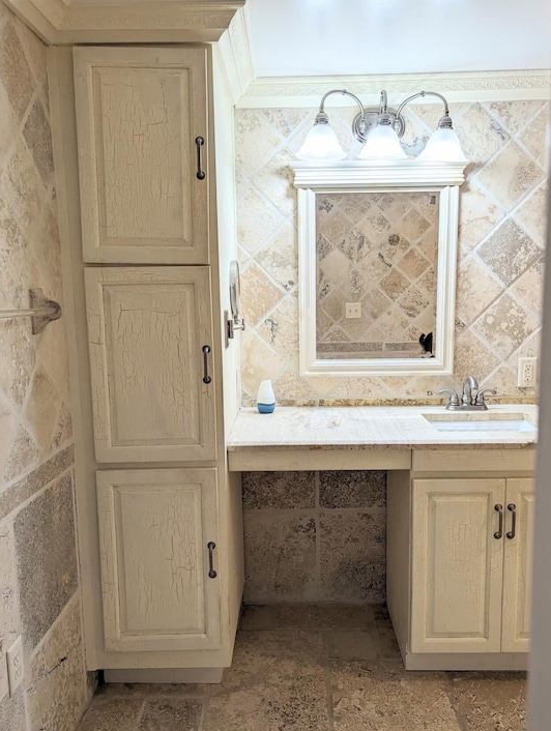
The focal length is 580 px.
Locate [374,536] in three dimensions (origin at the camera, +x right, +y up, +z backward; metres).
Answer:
(0.44, -0.77, -2.58)

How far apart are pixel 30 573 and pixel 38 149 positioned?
1.21 meters

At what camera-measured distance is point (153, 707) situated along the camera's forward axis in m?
1.97

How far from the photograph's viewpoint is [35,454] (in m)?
1.67

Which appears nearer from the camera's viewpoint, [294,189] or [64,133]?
[64,133]

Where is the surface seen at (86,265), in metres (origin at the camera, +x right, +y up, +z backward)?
(-0.60, 0.32, -1.89)

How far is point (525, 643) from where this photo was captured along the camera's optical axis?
2005 millimetres

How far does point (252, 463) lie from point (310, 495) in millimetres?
643

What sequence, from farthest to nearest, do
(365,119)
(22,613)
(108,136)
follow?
(365,119) > (108,136) > (22,613)

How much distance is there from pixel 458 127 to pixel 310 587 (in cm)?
209

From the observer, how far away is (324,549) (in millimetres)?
2595

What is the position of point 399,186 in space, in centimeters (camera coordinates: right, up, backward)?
(52, 75, -243)

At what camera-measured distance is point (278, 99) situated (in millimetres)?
2421

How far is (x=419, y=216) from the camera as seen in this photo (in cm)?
245

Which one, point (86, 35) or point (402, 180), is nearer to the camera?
point (86, 35)

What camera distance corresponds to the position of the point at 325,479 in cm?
256

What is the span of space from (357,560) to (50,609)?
136 centimetres

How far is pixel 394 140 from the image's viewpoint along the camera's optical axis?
229cm

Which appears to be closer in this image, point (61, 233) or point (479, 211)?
point (61, 233)

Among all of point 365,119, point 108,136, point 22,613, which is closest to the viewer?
point 22,613

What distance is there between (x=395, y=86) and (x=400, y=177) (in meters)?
0.36

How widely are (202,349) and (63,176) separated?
69 centimetres

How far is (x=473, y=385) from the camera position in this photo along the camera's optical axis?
2.46 meters
